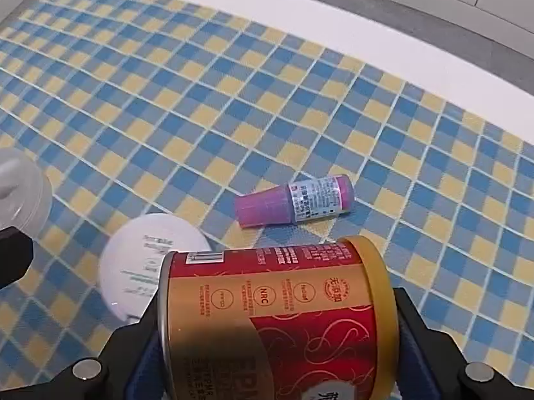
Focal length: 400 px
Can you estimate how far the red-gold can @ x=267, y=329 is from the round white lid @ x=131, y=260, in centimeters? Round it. 10 centimeters
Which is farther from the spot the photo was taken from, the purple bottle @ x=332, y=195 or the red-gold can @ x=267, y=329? the purple bottle
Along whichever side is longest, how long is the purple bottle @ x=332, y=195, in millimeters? 58 millimeters
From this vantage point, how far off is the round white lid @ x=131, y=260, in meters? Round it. 0.17 meters
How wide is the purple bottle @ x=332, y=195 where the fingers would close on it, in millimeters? 19 millimeters
